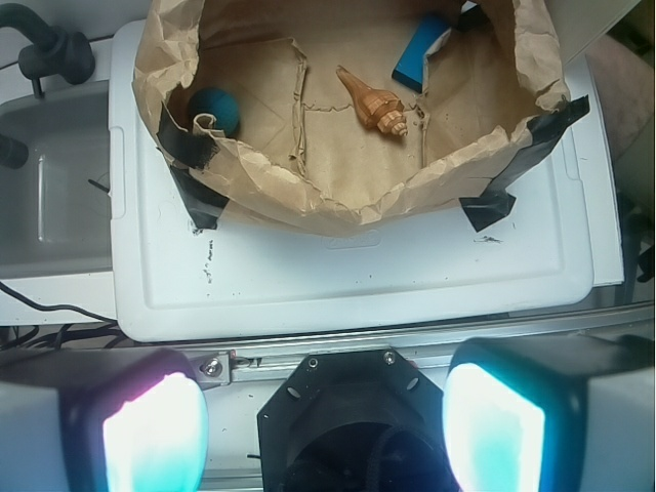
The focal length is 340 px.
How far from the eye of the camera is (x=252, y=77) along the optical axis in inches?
11.51

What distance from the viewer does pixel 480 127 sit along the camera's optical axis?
0.287 meters

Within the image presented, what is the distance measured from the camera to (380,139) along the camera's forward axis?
0.290m

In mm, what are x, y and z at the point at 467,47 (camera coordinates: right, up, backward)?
(135, 176, -280)

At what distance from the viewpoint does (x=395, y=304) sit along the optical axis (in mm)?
280

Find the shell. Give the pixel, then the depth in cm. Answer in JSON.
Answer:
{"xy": [373, 103], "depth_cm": 26.8}

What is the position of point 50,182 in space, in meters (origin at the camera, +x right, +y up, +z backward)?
(-0.288, 0.075, -0.353)

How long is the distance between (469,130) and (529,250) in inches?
4.54

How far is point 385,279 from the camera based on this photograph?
283 mm

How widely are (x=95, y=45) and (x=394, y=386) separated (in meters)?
0.417

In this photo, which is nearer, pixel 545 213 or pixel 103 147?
pixel 545 213

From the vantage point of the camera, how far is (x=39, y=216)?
1.145 feet

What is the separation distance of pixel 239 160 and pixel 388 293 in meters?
0.176

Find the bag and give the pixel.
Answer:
(338, 201)

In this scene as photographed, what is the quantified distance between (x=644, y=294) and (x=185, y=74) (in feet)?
1.403

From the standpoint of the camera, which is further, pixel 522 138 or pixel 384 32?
pixel 384 32

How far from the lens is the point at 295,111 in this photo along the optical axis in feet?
0.944

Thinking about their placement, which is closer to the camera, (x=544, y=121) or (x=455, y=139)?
(x=544, y=121)

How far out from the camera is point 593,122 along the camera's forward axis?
28.8 cm
